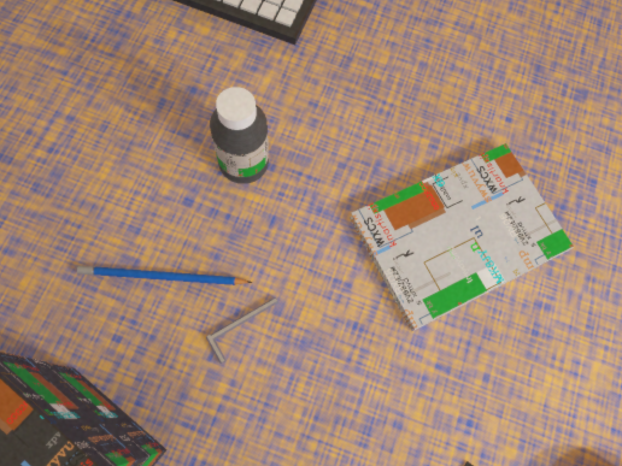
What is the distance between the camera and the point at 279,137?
507 mm

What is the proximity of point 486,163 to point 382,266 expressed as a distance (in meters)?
0.147

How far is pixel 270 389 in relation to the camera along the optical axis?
43.1 centimetres

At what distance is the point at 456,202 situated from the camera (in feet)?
1.585

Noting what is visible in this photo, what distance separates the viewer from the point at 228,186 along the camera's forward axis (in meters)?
0.488

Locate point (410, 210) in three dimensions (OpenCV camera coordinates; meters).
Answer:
(0.091, -0.021, 0.478)

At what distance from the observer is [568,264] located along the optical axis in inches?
19.01

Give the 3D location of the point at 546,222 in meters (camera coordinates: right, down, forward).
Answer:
(0.218, -0.010, 0.482)

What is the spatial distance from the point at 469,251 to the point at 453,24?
0.848 ft

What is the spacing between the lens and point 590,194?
0.508 m

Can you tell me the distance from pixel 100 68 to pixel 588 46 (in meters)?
0.509

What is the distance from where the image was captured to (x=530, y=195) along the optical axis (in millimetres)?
490

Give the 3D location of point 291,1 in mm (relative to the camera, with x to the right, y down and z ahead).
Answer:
(-20, -235, 540)

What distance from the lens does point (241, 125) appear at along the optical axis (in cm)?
40.9

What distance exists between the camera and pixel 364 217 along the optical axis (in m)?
0.473
